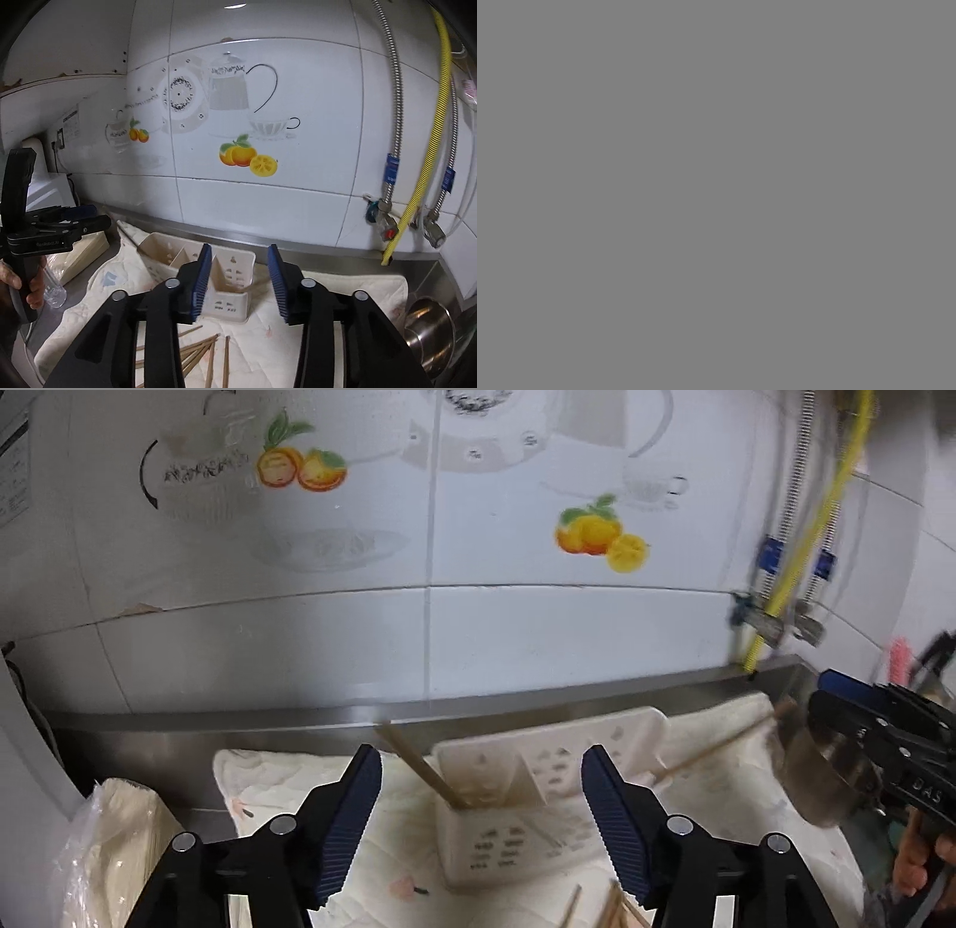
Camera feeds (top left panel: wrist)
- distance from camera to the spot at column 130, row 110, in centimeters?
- 31.7 centimeters
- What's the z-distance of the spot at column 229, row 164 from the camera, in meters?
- 0.312 meters
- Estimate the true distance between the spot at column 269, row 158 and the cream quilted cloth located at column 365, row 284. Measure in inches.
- 12.7 inches
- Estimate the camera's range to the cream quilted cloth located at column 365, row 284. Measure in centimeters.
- 28.7 centimeters
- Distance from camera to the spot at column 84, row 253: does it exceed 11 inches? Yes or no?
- yes
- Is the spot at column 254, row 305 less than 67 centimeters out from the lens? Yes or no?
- yes
